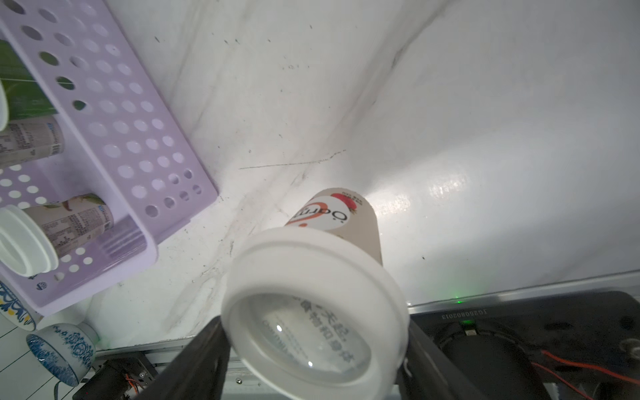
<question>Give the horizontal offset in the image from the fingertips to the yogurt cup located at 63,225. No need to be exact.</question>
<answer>10 inches to the left</answer>
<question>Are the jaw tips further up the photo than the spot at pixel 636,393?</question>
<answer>Yes</answer>
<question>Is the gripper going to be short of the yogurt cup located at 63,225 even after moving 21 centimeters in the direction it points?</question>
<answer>No</answer>
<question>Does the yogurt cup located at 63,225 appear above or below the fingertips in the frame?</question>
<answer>Above</answer>
